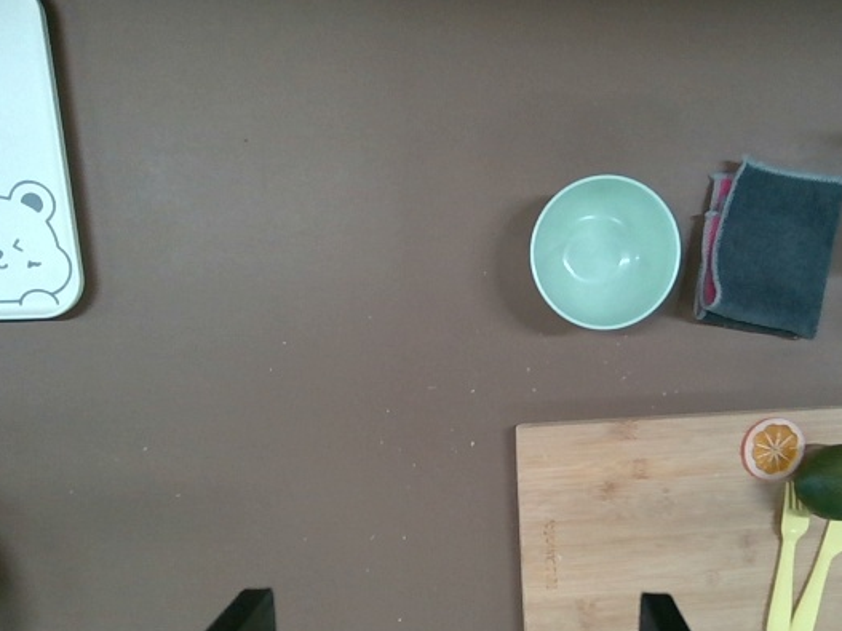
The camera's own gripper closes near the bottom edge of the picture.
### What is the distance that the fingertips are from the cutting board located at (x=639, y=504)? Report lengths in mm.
425

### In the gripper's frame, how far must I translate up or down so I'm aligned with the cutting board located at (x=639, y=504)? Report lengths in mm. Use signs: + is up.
-97

